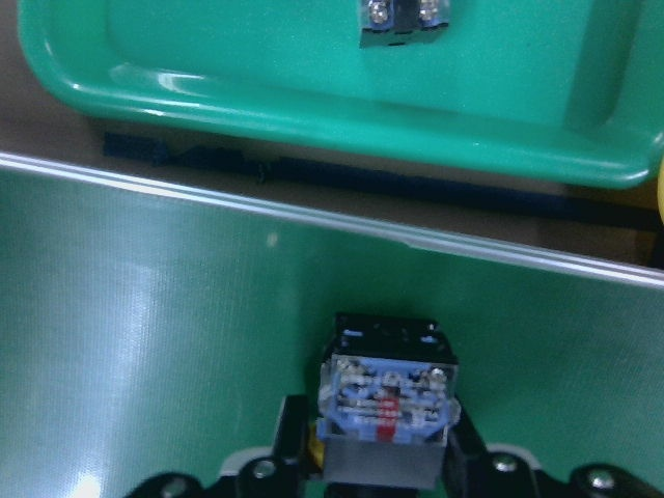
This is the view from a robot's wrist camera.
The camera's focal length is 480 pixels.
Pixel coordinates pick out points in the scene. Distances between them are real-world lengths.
Q1. How far apart, point to point, are pixel <285, 34> and pixel <463, 54>? Tell me briefly.
A1. Best guess: 0.072 m.

Q2. What is the depth value of pixel <256, 440>? Tell me briefly.
A2. Estimated at 0.165 m.

Q3. Estimate the camera's range to pixel <463, 54>. Tell me briefly.
A3. Maybe 0.194 m.

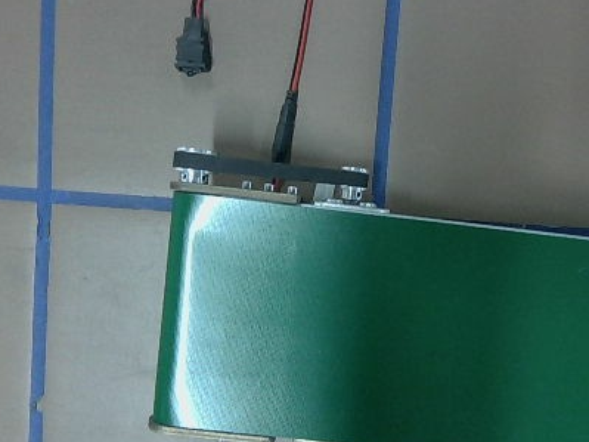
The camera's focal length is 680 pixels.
Q4. How far apart, point to point, are pixel <316, 212> and pixel <372, 374>? Tell me briefly.
A4. Best guess: 0.112 m.

Q5. What is the depth value of pixel <397, 14>? Tell me briefly.
A5. Estimated at 0.502 m.

Q6. Estimate the camera's range to pixel <316, 212>. Tell me briefly.
A6. Maybe 0.437 m.

